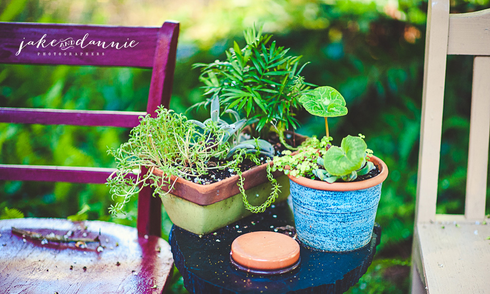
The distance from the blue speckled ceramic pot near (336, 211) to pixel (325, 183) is 2.2 inches.
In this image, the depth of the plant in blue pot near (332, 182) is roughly 37.5 inches.
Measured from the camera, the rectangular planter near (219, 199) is 39.6 inches away.
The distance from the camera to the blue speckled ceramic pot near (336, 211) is 37.8 inches.
